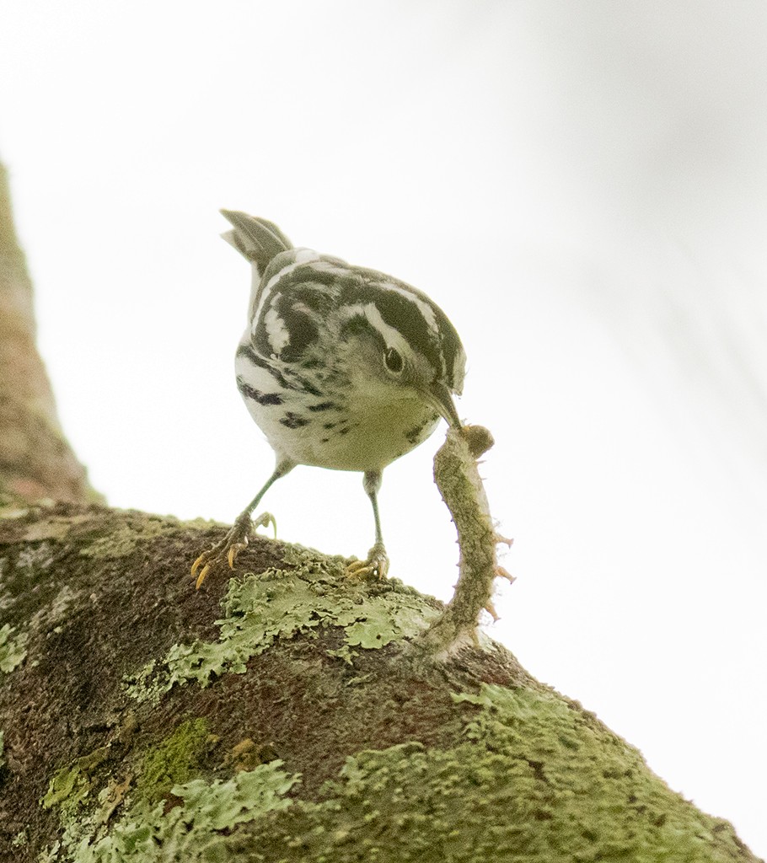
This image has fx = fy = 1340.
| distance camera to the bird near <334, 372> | 29cm |
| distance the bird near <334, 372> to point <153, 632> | 8cm |
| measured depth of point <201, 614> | 22cm |
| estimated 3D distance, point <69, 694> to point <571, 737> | 8cm |
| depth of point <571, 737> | 19cm |
